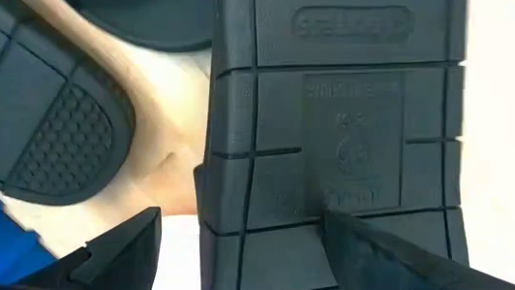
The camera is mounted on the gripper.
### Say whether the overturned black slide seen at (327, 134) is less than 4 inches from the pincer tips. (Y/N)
Y

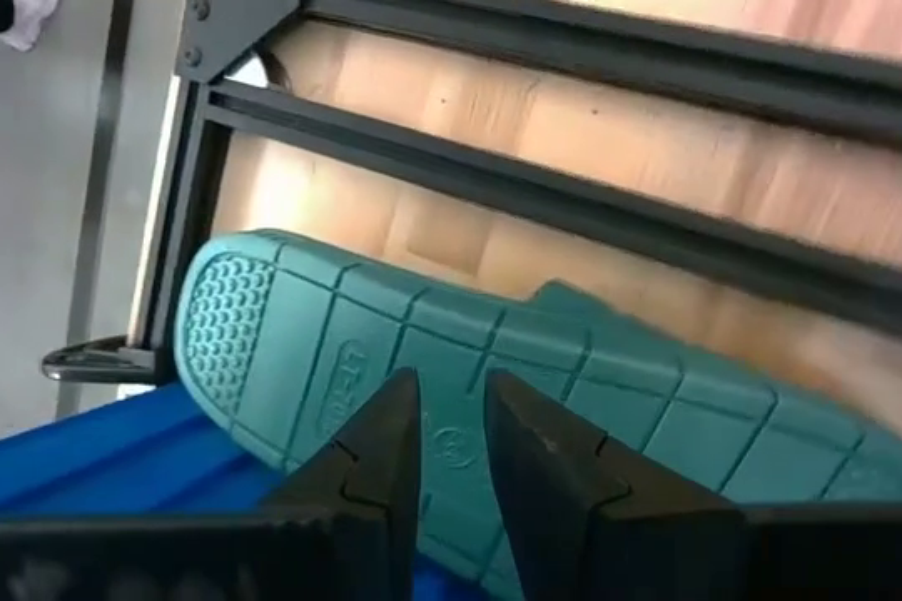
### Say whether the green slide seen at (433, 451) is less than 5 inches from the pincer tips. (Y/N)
Y

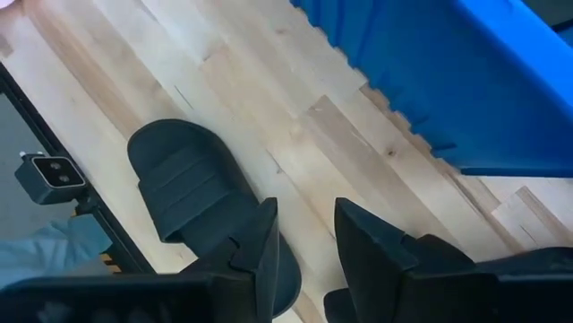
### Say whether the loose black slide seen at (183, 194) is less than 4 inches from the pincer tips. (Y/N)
N

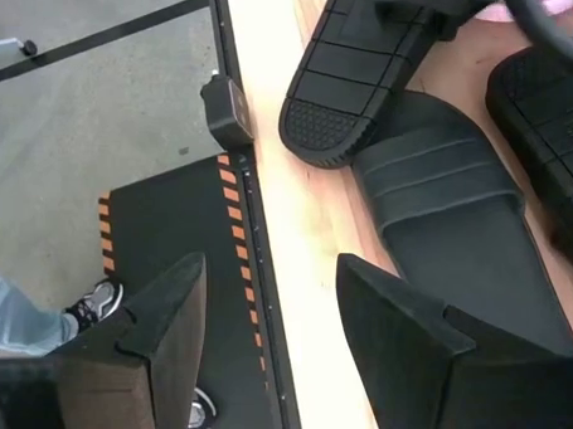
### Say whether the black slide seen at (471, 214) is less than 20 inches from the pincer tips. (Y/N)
Y

